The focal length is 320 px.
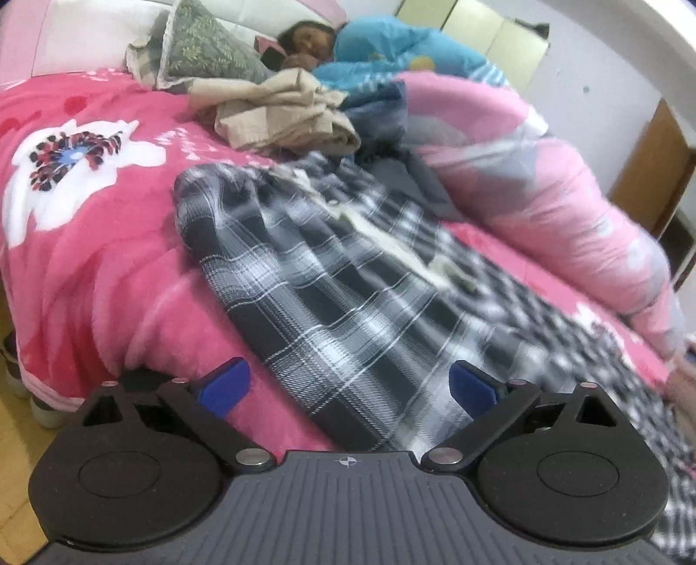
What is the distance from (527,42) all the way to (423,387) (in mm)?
2366

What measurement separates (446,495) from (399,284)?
226mm

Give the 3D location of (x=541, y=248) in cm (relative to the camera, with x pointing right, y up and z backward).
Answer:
(43.3, 8.2, -64.4)

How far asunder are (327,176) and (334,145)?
0.080 metres

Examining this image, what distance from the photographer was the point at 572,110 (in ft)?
5.845

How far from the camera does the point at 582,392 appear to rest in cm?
7.7

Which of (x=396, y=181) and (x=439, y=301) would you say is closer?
(x=439, y=301)

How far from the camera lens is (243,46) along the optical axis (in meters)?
0.601

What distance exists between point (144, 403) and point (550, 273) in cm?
79.6

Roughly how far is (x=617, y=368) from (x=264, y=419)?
60.5cm

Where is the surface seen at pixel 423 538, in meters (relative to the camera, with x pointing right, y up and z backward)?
(0.012, -0.041, -0.040)

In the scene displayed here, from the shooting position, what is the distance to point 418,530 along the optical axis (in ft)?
0.136

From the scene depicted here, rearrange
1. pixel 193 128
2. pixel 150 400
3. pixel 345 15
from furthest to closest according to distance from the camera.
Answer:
pixel 345 15
pixel 193 128
pixel 150 400

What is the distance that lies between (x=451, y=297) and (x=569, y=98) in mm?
2581

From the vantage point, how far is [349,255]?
26.7cm

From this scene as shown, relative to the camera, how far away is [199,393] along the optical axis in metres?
0.094

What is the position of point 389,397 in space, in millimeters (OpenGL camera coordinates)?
(20, -57, -156)

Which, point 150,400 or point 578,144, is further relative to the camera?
point 578,144

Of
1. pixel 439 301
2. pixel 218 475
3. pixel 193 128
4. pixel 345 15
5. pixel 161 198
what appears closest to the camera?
pixel 218 475

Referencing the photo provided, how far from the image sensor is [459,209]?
0.675 meters

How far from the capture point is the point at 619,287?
0.646 metres

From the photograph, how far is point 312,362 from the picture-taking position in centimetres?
14.9

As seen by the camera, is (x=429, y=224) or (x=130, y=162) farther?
(x=429, y=224)
